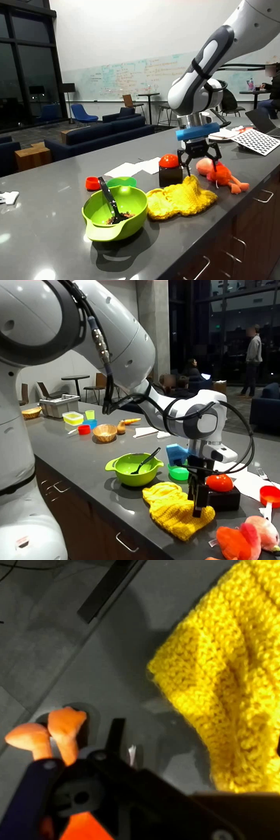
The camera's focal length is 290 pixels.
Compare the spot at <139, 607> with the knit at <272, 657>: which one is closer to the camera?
knit at <272, 657>
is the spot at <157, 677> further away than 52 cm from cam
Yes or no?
No
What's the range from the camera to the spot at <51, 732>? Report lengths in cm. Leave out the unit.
24.6
